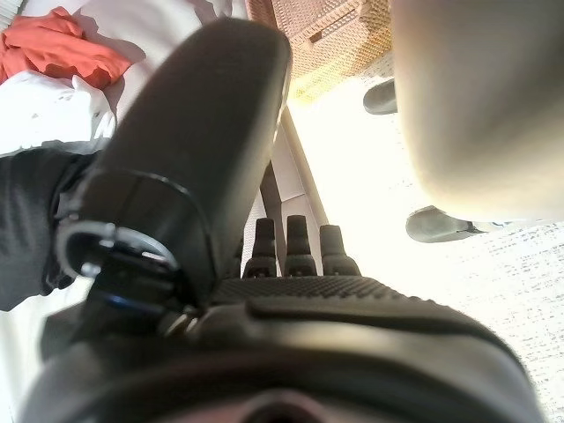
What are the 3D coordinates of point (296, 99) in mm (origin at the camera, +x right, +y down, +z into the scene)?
(100, -302, 746)

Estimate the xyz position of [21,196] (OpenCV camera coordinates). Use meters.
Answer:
(-0.312, -0.014, 0.351)

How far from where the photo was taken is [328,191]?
75.8cm

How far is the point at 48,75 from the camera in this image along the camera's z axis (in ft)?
1.374

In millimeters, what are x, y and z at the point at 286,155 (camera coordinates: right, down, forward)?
(51, -102, 518)

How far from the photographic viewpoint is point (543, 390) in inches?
20.83

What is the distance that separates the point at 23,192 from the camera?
0.351m

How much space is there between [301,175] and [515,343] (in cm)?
56.6

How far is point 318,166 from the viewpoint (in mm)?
768

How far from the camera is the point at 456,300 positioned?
606 millimetres

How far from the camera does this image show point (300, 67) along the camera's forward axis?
600 millimetres

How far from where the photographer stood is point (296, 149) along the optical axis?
1.800ft

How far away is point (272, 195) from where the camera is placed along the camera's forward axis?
48.2cm
